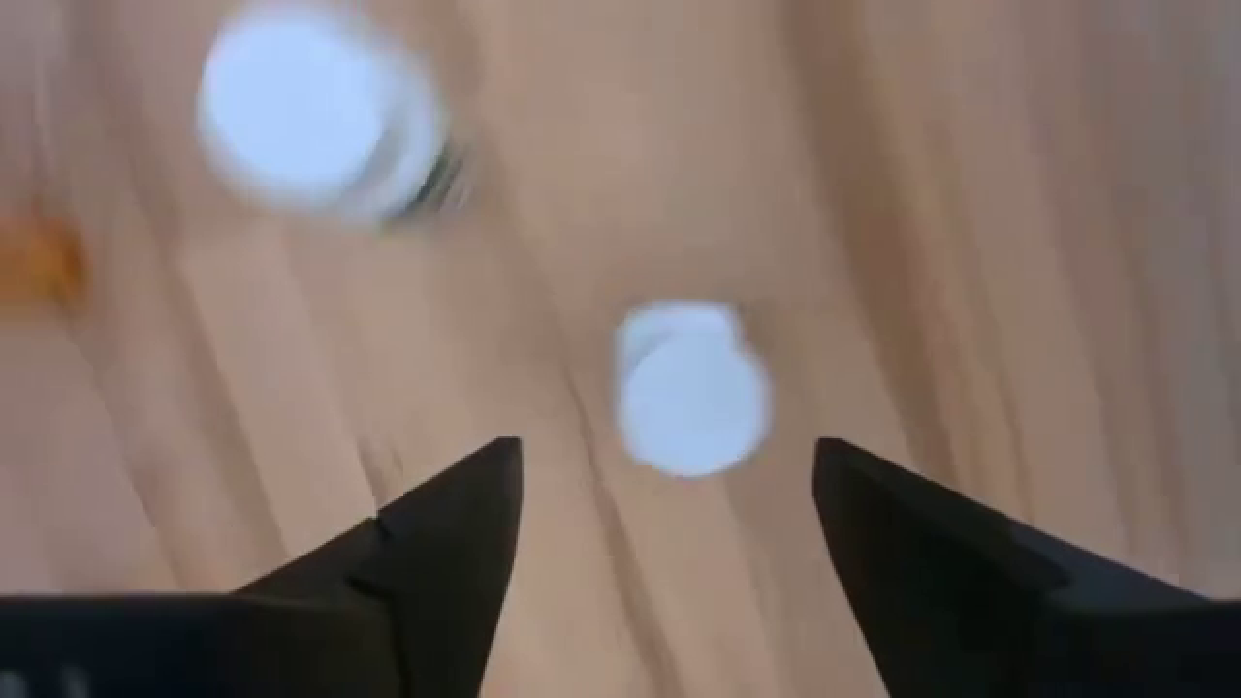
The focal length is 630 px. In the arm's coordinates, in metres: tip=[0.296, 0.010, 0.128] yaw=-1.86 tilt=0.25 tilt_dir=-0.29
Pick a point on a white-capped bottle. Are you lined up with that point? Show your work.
White-capped bottle: pixel (691, 388)
Going straight down, the gripper lands at: (655, 401)
Gap right in the picture ~ 0.009 m
Gap up in the picture ~ 0.004 m
Picture right, in the arm's axes = (cos(yaw), sin(yaw)) = (cos(-1.86), sin(-1.86)) = (-0.285, -0.958)
Picture up, in the arm's axes = (-sin(yaw), cos(yaw)) = (0.958, -0.285)
Move = gap right * picture right + gap up * picture up = 0.009 * (-0.285, -0.958) + 0.004 * (0.958, -0.285) = (0.001, -0.010) m
Target = tip + move = (0.296, 0.010) + (0.001, -0.010) = (0.297, 0.000) m
Length of the move = sqrt(0.001**2 + (-0.010)**2) = 0.010 m
Lined up (within 0.02 m)? 0.010 < 0.02, so yes
